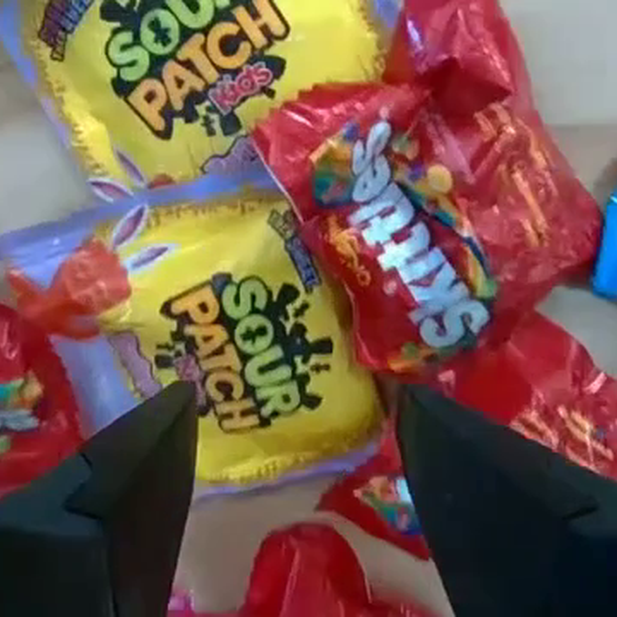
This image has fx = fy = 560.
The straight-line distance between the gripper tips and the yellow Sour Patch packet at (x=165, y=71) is 0.082 m.
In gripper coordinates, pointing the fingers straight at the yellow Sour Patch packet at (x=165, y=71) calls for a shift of 0.030 m left and 0.064 m up.
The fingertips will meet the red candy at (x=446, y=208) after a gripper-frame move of 0.031 m right, 0.036 m up and 0.023 m forward.
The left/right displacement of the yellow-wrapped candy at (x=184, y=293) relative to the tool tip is 0.026 m left.
